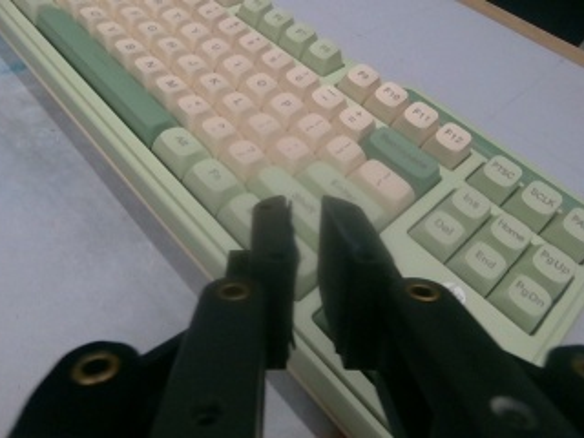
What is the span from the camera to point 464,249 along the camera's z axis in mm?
162

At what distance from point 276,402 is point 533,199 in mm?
136

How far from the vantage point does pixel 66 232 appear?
0.534ft

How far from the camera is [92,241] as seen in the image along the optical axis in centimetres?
16.3

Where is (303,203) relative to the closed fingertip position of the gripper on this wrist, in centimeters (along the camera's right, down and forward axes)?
(0.2, -1.3, 4.6)

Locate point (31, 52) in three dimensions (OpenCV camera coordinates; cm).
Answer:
(-13.8, -8.9, 20.2)

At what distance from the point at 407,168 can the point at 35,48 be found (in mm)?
201

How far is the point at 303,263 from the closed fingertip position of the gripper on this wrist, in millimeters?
26

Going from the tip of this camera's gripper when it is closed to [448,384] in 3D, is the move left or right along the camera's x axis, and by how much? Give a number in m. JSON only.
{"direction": "right", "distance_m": 0.019}

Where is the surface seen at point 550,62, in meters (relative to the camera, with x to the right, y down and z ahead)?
(0.222, -0.134, 0.351)

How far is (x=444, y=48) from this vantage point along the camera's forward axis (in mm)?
332

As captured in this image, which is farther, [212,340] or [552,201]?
[552,201]

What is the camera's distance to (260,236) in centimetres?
8.9

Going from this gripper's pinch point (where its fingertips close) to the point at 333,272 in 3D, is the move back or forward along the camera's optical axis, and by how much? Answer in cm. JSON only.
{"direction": "back", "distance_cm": 2.1}

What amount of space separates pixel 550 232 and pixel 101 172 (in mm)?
203

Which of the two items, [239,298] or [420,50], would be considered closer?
[239,298]

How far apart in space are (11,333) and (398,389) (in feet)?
0.443

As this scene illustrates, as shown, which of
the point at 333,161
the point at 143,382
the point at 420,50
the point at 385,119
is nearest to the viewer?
the point at 143,382

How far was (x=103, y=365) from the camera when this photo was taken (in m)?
0.060

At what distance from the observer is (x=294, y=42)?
22.2 centimetres

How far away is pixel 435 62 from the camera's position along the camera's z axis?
31.4 centimetres

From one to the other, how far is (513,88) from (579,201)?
15.6cm

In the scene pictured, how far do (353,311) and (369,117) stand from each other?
0.132 metres

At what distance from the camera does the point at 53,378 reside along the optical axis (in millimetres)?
56

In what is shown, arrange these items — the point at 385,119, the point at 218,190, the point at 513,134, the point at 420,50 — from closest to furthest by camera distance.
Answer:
1. the point at 218,190
2. the point at 385,119
3. the point at 513,134
4. the point at 420,50

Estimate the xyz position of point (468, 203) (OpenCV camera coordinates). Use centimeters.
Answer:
(7.4, -0.7, 17.0)

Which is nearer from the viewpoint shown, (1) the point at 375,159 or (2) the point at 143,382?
(2) the point at 143,382
